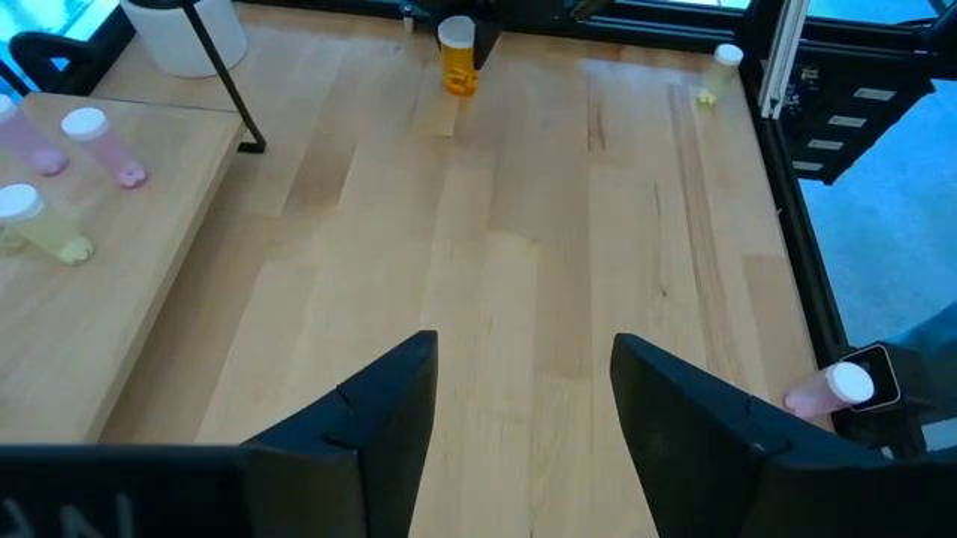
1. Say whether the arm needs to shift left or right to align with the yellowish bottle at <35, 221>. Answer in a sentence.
With the gripper as reference, the yellowish bottle at <35, 221> sits to the left.
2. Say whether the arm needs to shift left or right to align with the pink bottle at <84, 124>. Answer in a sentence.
With the gripper as reference, the pink bottle at <84, 124> sits to the left.
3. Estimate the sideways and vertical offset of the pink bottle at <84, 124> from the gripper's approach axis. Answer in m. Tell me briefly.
Shift 0.290 m to the left and 0.039 m up.
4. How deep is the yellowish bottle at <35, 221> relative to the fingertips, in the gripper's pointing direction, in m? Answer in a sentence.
The along-axis distance from the fingertips to the yellowish bottle at <35, 221> works out to 0.204 m.
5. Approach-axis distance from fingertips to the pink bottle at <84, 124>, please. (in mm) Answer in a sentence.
The axial distance from the jaws to the pink bottle at <84, 124> is 253 mm.
